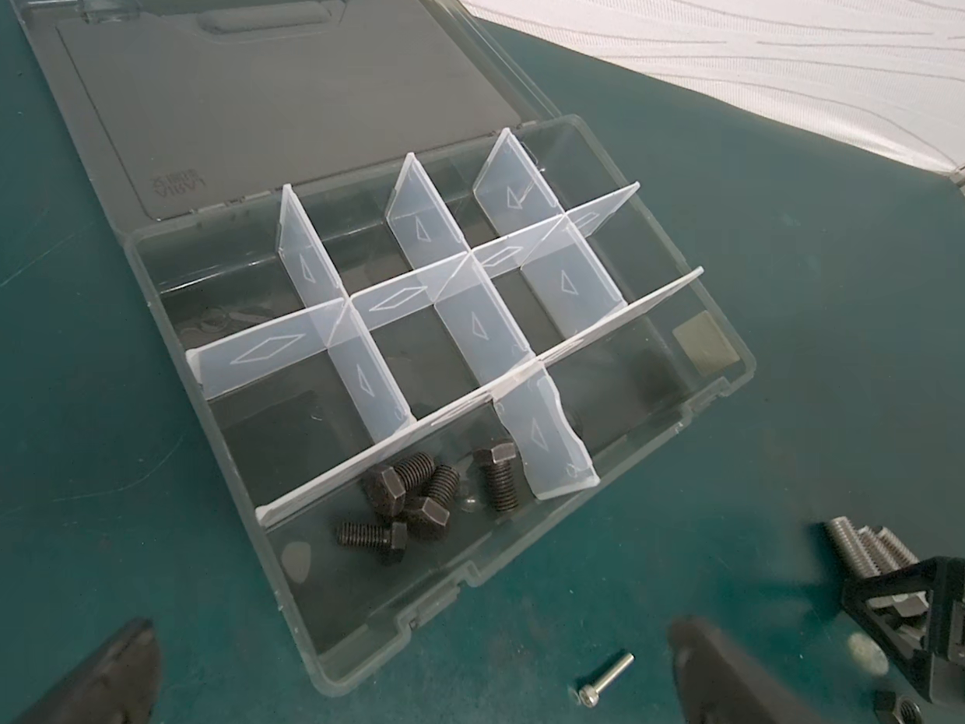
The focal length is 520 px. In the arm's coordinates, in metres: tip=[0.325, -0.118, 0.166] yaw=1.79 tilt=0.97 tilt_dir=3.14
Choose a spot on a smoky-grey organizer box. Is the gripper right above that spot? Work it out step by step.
Smoky-grey organizer box: pixel (275, 431)
Where the gripper would land: (318, 652)
Gap right in the picture ≈ -0.022 m
Gap up in the picture ≈ 0.090 m
Picture right, in the arm's axes = (cos(yaw), sin(yaw)) = (cos(1.79), sin(1.79)) = (-0.217, 0.976)
Picture up, in the arm's axes = (-sin(yaw), cos(yaw)) = (-0.976, -0.217)
Move = gap right × picture right + gap up × picture up = -0.022 × (-0.217, 0.976) + 0.090 × (-0.976, -0.217) = (-0.083, -0.041) m
Goal = tip + move = (0.325, -0.118) + (-0.083, -0.041) = (0.242, -0.159) m
Distance to move = √((-0.083)² + (-0.041)²) = 0.093 m
Lined up (within 0.02 m)? 0.093 ≥ 0.02, so no
